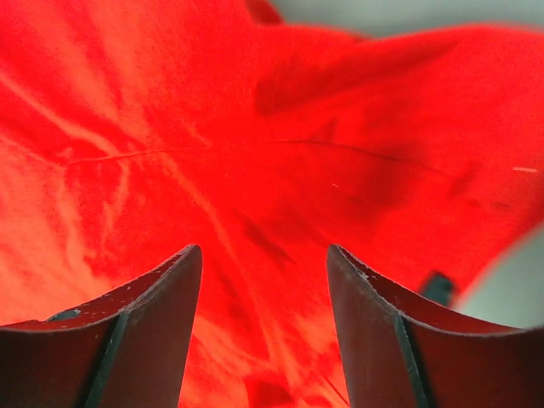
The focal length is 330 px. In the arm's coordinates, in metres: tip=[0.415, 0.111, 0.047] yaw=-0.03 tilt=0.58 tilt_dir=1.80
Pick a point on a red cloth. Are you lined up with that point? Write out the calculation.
Red cloth: at (167, 125)
Where the gripper would land: (272, 230)
Gap right in the image: about -0.053 m
Gap up in the image: about 0.052 m
Image right, in the arm's axes = (cos(yaw), sin(yaw)) = (cos(-0.03), sin(-0.03)) = (1.000, -0.030)
Image up, in the arm's axes = (-sin(yaw), cos(yaw)) = (0.030, 1.000)
Move = gap right * image right + gap up * image up = -0.053 * (1.000, -0.030) + 0.052 * (0.030, 1.000) = (-0.051, 0.054) m
Target = tip + move = (0.415, 0.111) + (-0.051, 0.054) = (0.364, 0.165) m
Length of the move = sqrt((-0.051)^2 + 0.054^2) = 0.074 m
Lined up (within 0.02 m)? 0.074 >= 0.02, so no
